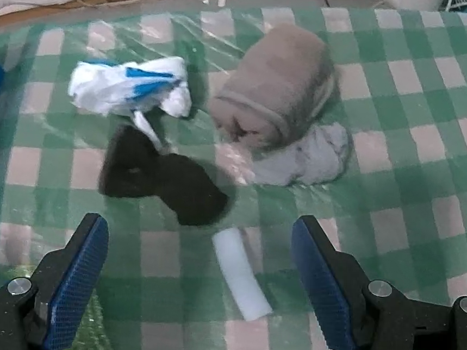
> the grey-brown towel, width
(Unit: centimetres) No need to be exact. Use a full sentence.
Measured across, the grey-brown towel comes to 10 centimetres.
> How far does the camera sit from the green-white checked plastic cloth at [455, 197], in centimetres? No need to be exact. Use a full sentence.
Along the camera's viewing axis, the green-white checked plastic cloth at [455, 197] is 23 centimetres out.
